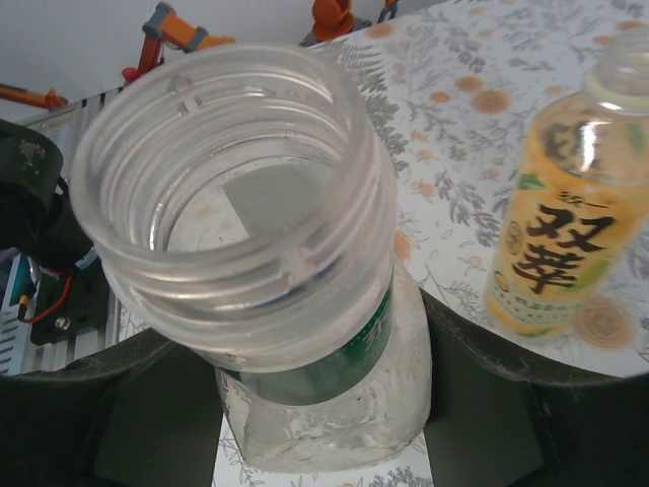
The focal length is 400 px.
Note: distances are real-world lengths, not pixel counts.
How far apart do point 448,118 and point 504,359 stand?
40.4 centimetres

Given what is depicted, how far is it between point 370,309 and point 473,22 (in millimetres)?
572

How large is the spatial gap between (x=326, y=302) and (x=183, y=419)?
4.6 centimetres

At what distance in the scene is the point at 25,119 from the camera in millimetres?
604

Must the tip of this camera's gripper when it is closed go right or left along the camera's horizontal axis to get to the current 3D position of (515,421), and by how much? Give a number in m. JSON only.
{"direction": "right", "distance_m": 0.032}

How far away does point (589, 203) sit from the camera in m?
0.16

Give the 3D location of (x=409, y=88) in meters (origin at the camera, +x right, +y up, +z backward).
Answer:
(0.100, 0.184, -0.479)

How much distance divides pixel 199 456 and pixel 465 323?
7.8 cm

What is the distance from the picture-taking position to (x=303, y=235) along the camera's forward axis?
0.07 meters

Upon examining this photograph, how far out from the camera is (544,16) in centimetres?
50.9

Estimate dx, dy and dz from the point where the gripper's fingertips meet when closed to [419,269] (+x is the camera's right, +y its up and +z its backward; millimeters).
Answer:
(81, -4, -192)

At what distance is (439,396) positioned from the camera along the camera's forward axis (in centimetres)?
10.4

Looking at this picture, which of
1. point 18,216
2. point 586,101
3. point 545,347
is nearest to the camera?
point 586,101

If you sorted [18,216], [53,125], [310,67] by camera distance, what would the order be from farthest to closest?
[53,125]
[18,216]
[310,67]

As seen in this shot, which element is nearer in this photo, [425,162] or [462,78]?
[425,162]

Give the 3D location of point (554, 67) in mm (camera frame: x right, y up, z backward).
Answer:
(260, 199, -451)

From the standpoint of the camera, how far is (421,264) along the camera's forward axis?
0.34m

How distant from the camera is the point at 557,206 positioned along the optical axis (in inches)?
6.89

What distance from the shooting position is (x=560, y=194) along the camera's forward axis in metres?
0.17

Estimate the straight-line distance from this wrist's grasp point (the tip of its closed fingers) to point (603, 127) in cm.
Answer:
12.7

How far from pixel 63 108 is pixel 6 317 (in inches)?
14.23

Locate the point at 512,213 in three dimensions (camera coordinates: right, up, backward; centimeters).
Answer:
(10.0, 1.5, -21.2)

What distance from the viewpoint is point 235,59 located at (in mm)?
98

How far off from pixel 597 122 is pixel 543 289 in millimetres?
104

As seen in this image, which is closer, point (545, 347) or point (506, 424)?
point (506, 424)

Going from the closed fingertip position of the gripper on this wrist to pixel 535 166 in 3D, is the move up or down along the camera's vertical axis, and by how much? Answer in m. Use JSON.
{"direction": "up", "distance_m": 0.053}

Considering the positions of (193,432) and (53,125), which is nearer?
(193,432)
